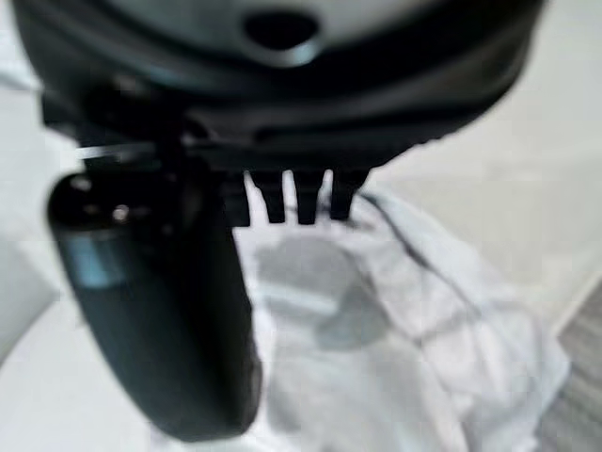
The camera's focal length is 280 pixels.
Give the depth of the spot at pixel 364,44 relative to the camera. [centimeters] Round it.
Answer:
About 4 cm.
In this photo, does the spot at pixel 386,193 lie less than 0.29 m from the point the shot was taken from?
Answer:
Yes.
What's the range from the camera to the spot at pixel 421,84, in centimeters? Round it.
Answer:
That's 5 cm.
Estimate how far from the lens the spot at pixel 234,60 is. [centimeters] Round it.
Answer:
About 4 cm.
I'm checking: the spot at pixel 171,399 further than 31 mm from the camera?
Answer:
Yes.
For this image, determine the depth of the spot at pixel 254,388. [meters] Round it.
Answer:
The depth is 0.09 m.
